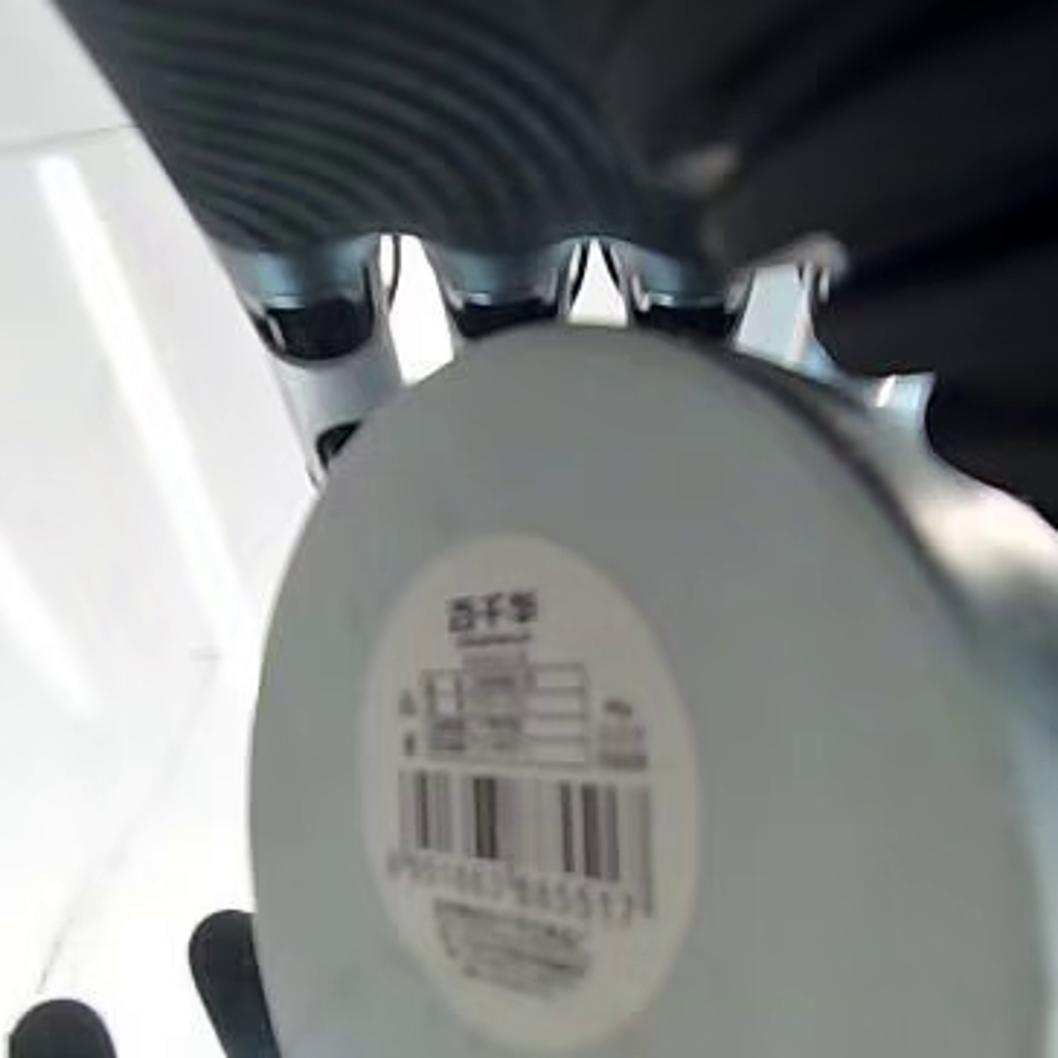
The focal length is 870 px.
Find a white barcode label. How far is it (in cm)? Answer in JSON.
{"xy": [530, 789], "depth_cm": 7.8}
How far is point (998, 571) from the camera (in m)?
0.063
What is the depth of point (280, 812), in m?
0.104
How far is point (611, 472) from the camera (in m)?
0.070
